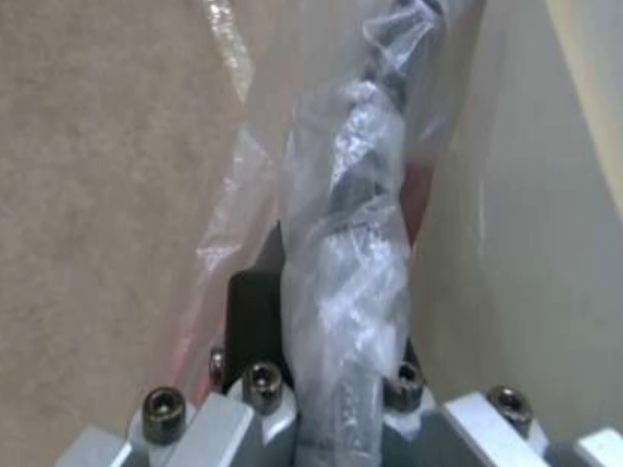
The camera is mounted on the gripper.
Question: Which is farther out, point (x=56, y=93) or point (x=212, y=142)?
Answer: point (x=212, y=142)

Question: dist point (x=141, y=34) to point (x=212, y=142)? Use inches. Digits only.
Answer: 5.5

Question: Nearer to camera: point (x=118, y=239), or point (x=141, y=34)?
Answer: point (x=118, y=239)

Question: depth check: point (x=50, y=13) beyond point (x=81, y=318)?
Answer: yes

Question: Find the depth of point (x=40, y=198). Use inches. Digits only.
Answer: 19.0

